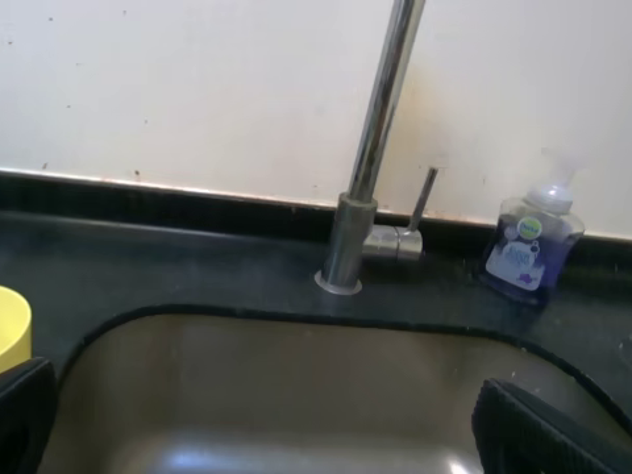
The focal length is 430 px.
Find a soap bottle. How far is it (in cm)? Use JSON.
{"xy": [537, 231], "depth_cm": 42.4}
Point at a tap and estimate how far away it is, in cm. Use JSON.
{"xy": [353, 231], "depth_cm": 39.0}
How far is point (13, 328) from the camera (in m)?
0.236
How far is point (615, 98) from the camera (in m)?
0.458
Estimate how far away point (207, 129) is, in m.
0.456
